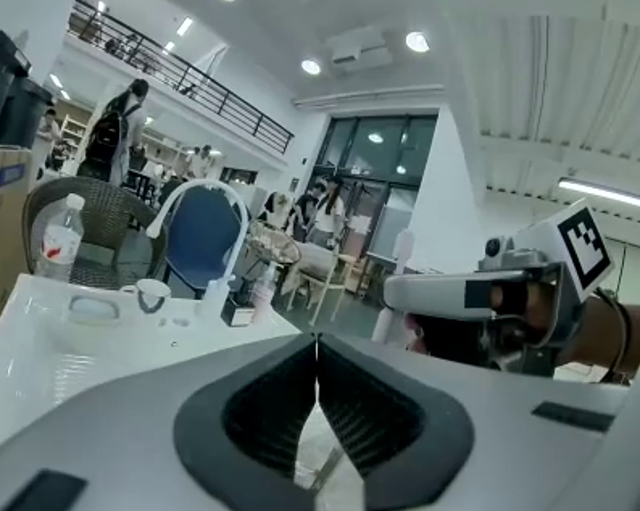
Taking the spot at pixel (371,419) as the closer one, how much farther is the spot at pixel (181,74) in metres? Digits only.
4.08
Any idea how far the spot at pixel (181,74) is from the spot at pixel (371,419) in metres? Digits only.
6.65
Estimate the true distance between the spot at pixel (469,33) and the spot at pixel (373,23). Use metres. Digits only.
3.40
Camera-to-spot at pixel (181,337) range in metres? Digits only.
0.53
What depth does the camera see the spot at pixel (373,23) at in metres? Digits only.
3.25
Estimate the distance between the camera and the spot at pixel (326,147). Use metres. Digits only.
6.44
Does the gap between the lens and the spot at pixel (255,170) exceed 10 m? True or false?
False
How far is the spot at pixel (255,170) located from the spot at pixel (326,147) in metres? Digits only.
2.14
